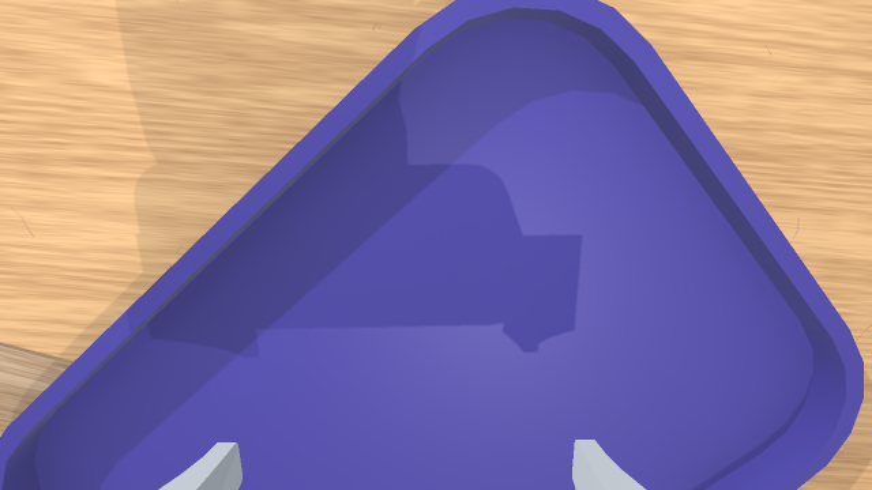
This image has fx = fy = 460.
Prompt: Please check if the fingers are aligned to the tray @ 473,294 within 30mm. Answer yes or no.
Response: No.

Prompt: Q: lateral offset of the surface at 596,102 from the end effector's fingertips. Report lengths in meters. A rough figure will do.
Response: Right 0.06m.

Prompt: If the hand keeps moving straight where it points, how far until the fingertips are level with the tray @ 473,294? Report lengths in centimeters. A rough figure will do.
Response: 5cm.

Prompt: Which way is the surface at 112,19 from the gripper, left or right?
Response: Left.

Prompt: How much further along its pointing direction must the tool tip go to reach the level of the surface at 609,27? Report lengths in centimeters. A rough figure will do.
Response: 3cm.

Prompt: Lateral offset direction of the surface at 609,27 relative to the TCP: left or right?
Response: Right.

